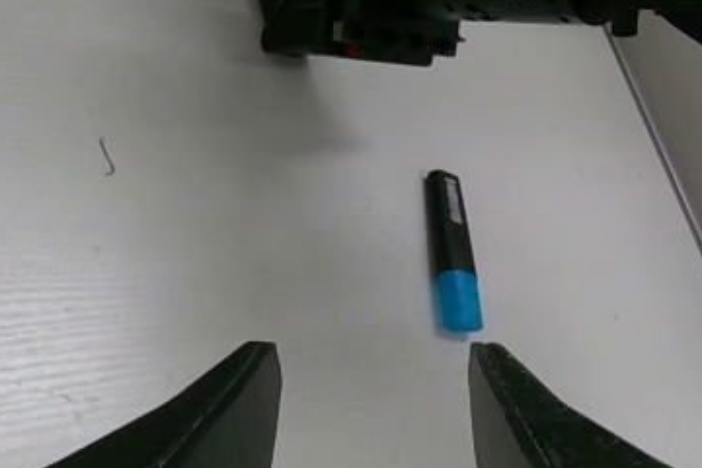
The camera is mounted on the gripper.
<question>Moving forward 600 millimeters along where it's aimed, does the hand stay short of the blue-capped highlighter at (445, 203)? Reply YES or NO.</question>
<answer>NO</answer>
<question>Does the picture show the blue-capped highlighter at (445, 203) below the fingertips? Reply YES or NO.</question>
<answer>NO</answer>
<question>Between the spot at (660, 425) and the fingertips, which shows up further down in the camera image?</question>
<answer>the spot at (660, 425)</answer>
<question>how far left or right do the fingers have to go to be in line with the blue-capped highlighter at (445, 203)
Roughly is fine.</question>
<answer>0.03 meters to the right</answer>
